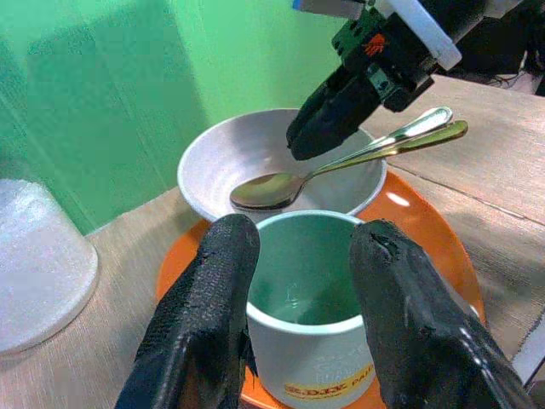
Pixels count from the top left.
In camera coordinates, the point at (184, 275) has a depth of 6.9 cm.
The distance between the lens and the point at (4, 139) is 27.8 cm.
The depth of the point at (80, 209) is 34.1 cm.
